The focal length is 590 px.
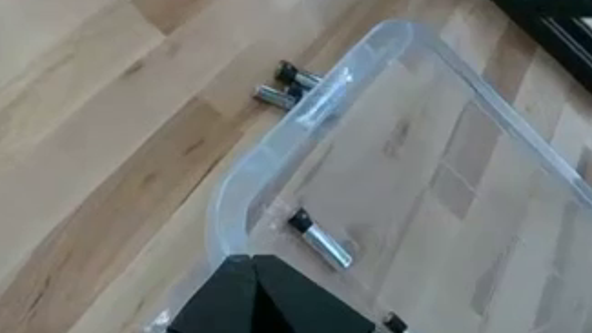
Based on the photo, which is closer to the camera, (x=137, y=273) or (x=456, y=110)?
(x=137, y=273)

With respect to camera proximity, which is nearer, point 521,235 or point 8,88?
point 8,88

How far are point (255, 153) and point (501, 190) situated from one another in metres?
0.384

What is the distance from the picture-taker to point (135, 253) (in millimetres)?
333

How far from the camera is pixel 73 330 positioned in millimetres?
295

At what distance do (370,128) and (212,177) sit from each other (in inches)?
6.33

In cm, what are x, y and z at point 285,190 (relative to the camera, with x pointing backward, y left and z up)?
(-41.4, 0.9, -1.7)

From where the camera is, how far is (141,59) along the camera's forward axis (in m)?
0.398

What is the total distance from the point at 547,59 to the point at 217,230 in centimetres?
61.3

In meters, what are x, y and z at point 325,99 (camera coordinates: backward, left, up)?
(-0.251, -0.011, 0.028)

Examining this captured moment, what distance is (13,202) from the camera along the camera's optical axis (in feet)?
1.005

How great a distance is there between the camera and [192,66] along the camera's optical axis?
0.421 meters

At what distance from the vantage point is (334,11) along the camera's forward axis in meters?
0.540

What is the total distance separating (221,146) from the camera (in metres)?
0.403

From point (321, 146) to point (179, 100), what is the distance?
0.116m

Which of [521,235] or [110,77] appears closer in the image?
[110,77]

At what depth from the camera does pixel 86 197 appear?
33.2 cm

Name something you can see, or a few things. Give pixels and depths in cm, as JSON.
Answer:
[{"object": "table", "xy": [110, 250], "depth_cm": 32.6}]
